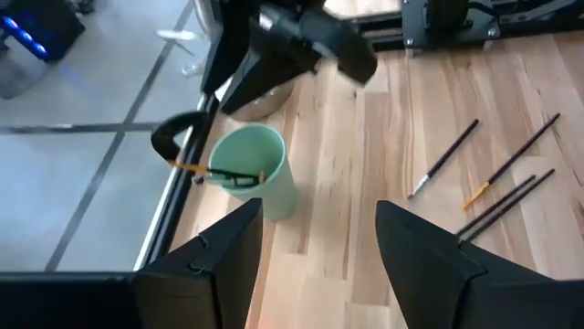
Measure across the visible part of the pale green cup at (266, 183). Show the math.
True size ≈ 12.3 cm
Edge pixels: (232, 131), (288, 216)
Size in pixels = √((288 − 232)² + (216 − 131)²) = 102 px
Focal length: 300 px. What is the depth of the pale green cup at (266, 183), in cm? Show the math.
Depth = focal length × true size ÷ size in pixels = 300 × 12.3 ÷ 102 = 36.2 cm
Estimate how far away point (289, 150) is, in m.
0.426
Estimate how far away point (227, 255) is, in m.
0.067
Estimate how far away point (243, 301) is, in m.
0.079
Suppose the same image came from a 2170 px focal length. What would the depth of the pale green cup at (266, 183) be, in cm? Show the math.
Depth = focal length × true size ÷ size in pixels = 2170 × 12.3 ÷ 102 = 261.7 cm
